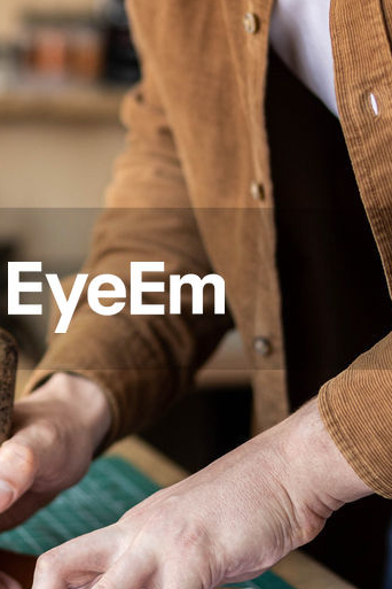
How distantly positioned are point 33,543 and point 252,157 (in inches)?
14.8

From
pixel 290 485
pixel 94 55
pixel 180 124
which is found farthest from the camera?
pixel 94 55

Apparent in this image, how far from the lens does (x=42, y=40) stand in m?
4.46

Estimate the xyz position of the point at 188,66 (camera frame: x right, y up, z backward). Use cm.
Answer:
(-1, 20, -122)

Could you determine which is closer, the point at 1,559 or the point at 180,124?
the point at 1,559

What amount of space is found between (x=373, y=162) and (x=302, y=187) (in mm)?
217

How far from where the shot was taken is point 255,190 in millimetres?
1155

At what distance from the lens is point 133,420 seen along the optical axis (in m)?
1.17

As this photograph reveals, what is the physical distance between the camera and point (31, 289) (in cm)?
321

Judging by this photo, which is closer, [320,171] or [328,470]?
[328,470]

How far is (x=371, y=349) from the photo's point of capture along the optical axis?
0.87 meters

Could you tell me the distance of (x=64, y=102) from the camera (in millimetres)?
4377

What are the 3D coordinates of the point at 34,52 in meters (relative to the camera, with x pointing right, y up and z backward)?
(-0.53, 0.79, -4.46)

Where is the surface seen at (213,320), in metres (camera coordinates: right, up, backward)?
(0.02, -0.02, -1.30)

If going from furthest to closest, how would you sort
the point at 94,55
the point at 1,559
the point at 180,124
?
1. the point at 94,55
2. the point at 180,124
3. the point at 1,559

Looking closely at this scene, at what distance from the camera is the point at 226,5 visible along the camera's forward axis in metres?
1.16

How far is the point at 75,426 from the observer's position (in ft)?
3.61

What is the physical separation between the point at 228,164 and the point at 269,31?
0.14 meters

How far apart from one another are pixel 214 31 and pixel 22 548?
48 centimetres

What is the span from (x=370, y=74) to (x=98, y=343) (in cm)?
36

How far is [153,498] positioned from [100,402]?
0.29 meters

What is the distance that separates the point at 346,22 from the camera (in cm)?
96

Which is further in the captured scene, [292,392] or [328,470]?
[292,392]
